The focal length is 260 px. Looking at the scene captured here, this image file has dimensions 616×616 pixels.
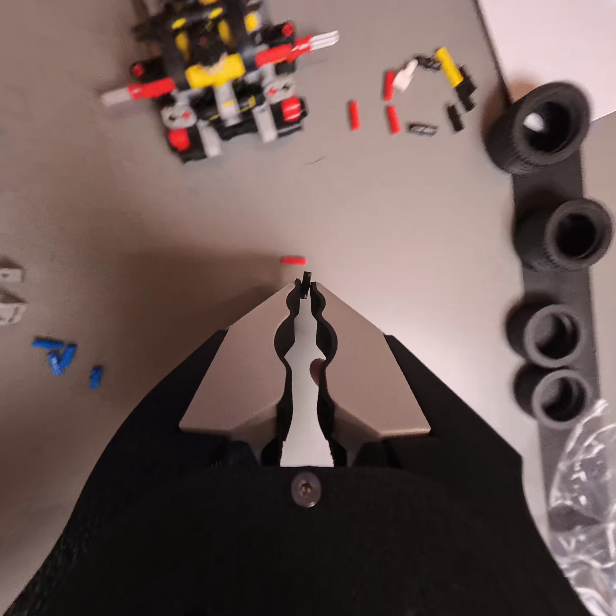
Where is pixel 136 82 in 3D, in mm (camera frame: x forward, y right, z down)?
(159, -106, -139)

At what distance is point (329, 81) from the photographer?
16.1cm

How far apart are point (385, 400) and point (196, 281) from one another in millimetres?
145

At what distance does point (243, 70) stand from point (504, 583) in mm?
180

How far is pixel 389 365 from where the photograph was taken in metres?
0.082

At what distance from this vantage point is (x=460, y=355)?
0.180 meters

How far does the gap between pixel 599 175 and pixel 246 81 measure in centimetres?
22.8

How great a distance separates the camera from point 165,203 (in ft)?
0.545

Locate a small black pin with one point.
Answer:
[306,283]

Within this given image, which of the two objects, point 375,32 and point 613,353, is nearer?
point 375,32

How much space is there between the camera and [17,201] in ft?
0.538

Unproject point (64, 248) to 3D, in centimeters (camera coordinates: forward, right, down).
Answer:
(16.7, -15.8, -3.9)

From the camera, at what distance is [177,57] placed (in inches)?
4.38

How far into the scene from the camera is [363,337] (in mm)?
93

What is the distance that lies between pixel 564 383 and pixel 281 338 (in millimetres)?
210

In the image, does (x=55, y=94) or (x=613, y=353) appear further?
(x=613, y=353)

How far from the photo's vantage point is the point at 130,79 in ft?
0.520
